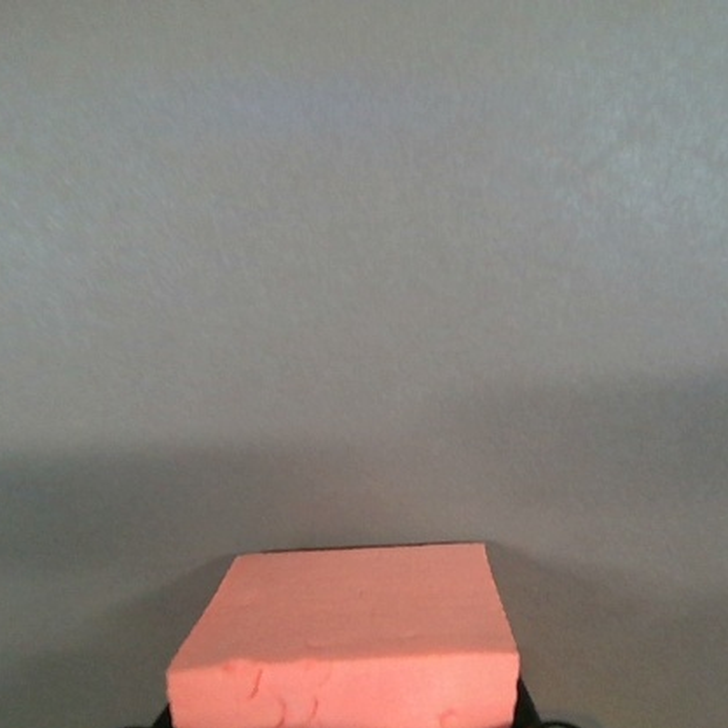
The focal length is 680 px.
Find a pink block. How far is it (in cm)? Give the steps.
Location: (343, 679)
Edges: (168, 691), (514, 691)
Apparent size = 514 − 168 = 346 px
True size ≈ 6.0 cm
Depth = focal length × true size / apparent size = 680 × 6.0 / 346 = 11.8 cm
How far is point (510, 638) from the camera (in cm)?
12.3
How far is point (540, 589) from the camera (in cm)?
17.8
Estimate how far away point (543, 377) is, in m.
0.170
